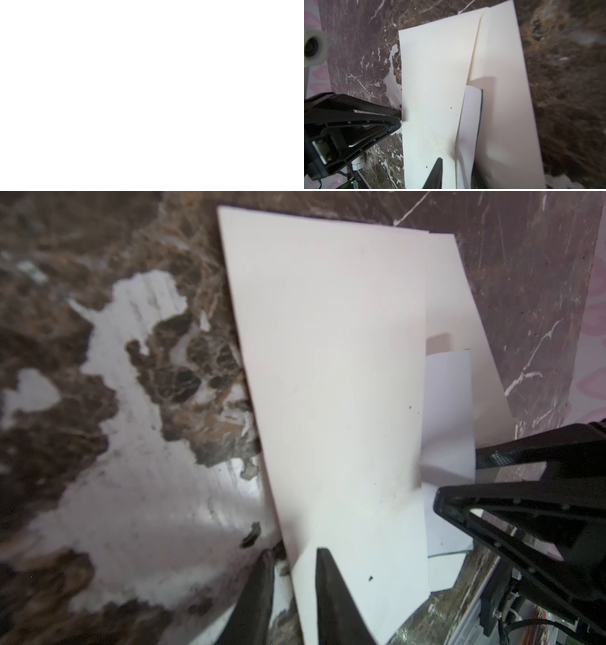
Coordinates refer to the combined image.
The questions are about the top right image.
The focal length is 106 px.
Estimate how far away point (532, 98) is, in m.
0.07
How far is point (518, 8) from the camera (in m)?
0.07
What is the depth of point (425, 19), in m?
0.11
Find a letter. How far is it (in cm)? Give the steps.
Position in the image: (471, 114)
Endpoints: (457, 136), (477, 139)
Apparent size = sqrt((477 - 457)^2 + (139 - 136)^2) = 20 px
Actual size: about 1.9 cm
Depth = focal length * actual size / apparent size = 106 * 1.9 / 20 = 10.1 cm
